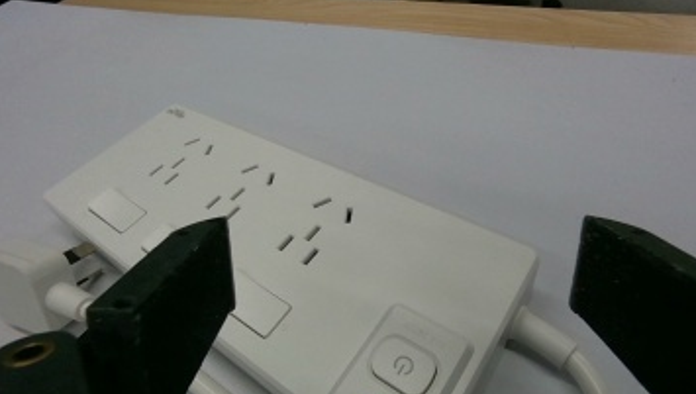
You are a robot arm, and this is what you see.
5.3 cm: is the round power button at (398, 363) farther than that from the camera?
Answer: yes
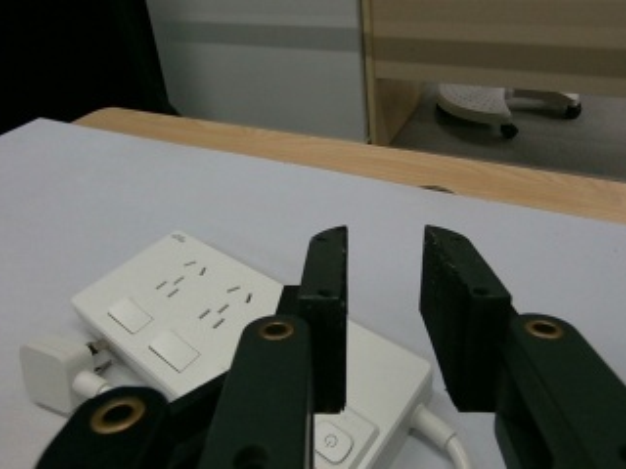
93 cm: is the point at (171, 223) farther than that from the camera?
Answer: no
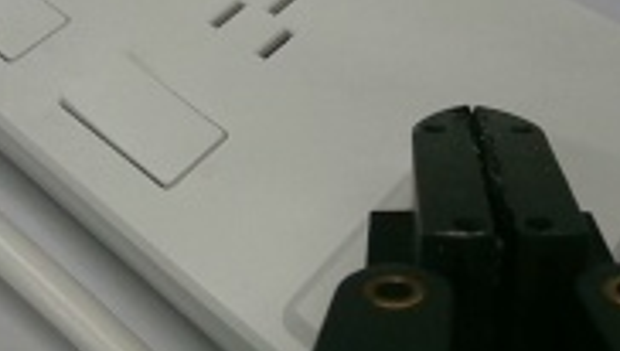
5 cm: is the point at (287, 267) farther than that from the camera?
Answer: yes
